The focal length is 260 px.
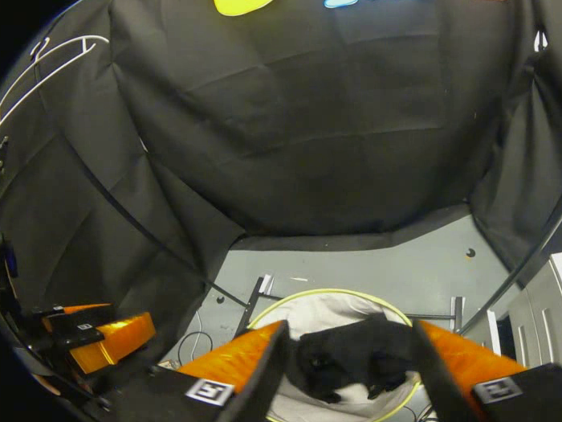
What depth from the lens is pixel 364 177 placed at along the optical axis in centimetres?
89.4

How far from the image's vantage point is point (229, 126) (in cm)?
85.2

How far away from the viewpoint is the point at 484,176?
31.85 inches

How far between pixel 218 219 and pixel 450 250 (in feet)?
3.480

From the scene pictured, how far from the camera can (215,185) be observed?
1.055m

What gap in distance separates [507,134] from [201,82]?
1085mm

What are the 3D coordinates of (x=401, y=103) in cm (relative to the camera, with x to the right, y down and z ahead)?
(34.6, -38.2, 65.7)

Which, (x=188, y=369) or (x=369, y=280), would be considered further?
(x=369, y=280)

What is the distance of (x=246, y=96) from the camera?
76.0 cm

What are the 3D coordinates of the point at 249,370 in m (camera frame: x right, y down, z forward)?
(-0.020, 0.078, 0.094)

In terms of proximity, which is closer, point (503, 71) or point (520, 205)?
point (503, 71)

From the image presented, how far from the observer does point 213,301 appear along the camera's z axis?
1.263m

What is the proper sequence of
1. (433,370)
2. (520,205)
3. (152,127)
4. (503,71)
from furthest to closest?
(152,127), (520,205), (503,71), (433,370)

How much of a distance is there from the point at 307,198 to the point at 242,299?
0.625m

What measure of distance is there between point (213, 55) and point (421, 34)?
25.04 inches

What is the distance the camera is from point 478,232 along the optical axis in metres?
0.869

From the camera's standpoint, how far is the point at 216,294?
1291mm

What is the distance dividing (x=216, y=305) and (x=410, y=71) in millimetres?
1404

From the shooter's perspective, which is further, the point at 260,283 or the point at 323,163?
the point at 260,283

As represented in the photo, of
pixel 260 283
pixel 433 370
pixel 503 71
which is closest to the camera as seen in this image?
pixel 433 370

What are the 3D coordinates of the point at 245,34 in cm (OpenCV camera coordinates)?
(-16.2, -61.1, 61.6)

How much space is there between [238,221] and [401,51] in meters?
1.013

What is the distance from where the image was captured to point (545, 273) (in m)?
0.228
